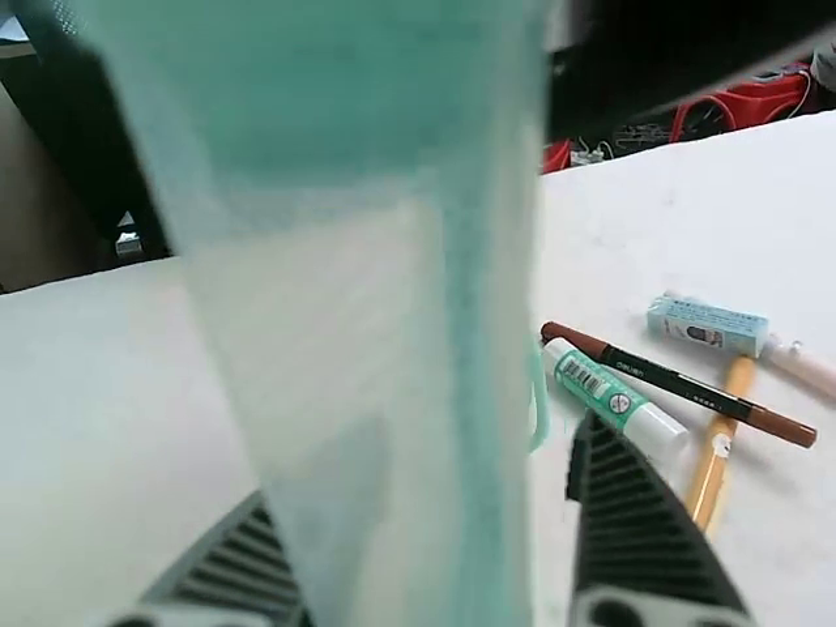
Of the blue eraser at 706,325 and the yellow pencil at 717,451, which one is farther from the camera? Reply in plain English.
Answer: Comparing the yellow pencil at 717,451 with the blue eraser at 706,325, the object at greater depth is the blue eraser.
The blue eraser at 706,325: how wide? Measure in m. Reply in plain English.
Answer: The blue eraser at 706,325 has a width of 0.019 meters.
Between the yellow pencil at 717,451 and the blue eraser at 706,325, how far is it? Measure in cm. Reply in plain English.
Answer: The Euclidean distance from the blue eraser at 706,325 to the yellow pencil at 717,451 measures 7.2 centimeters.
